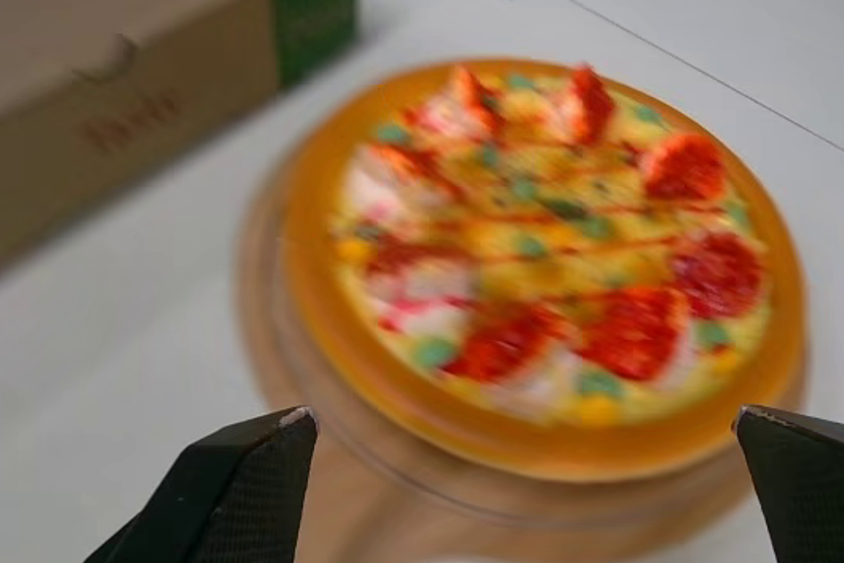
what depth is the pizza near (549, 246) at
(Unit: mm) 194 mm.
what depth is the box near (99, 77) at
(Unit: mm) 191 mm.
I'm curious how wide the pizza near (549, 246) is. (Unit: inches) Somewhere near 5.5 in.
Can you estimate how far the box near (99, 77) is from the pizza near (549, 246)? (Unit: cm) My estimate is 14.8 cm.
